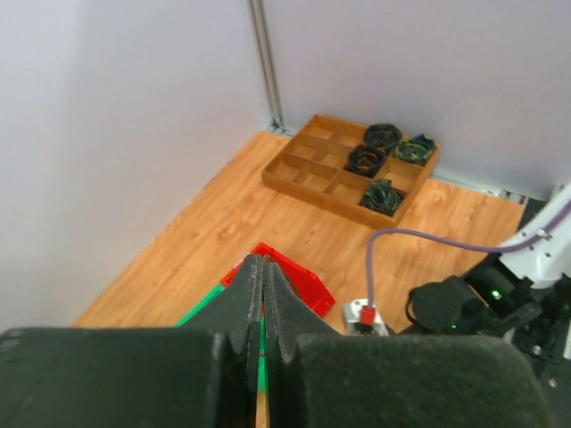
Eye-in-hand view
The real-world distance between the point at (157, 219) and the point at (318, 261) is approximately 39.8 cm.
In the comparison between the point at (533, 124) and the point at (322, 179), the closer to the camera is the point at (533, 124).
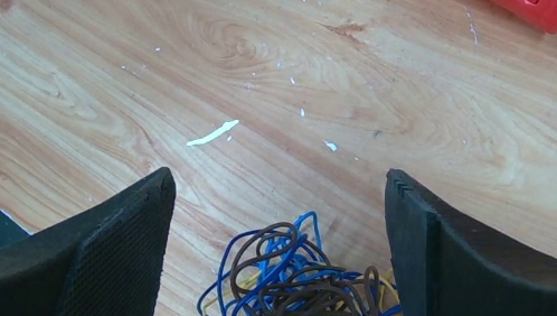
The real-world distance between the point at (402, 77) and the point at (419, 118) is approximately 2.5 cm.
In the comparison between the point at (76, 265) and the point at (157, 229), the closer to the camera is the point at (76, 265).
